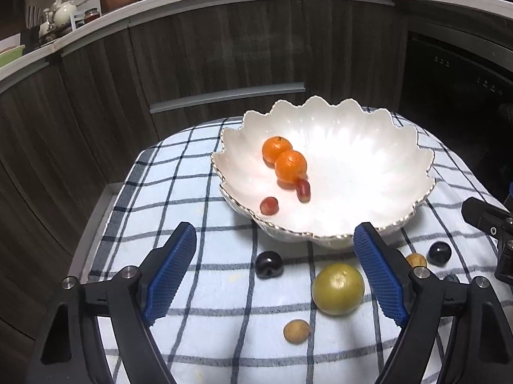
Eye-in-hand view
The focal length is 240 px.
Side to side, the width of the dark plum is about 2.9 cm.
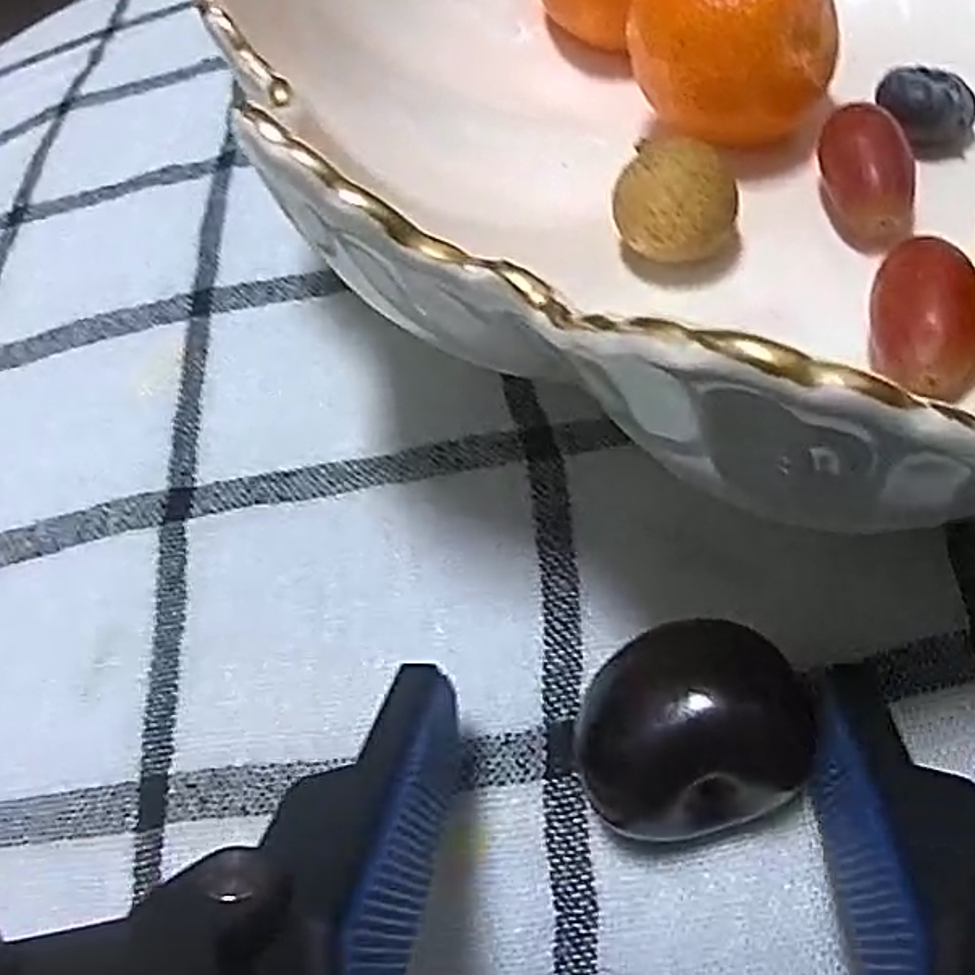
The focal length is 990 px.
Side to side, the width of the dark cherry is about 2.9 cm.
